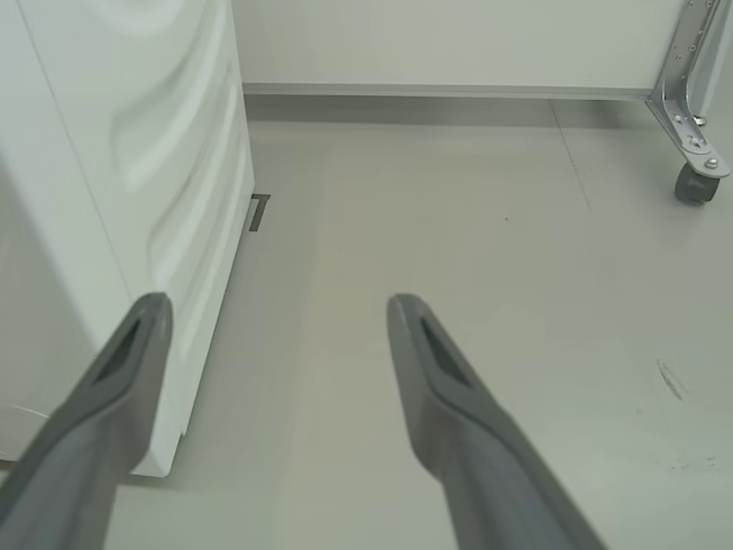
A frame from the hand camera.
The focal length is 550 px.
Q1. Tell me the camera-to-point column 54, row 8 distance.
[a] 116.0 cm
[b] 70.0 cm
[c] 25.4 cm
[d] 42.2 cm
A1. [c]

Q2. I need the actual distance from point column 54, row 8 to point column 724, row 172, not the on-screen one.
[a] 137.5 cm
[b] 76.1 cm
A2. [b]

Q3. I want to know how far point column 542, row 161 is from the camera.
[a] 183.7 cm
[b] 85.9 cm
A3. [b]

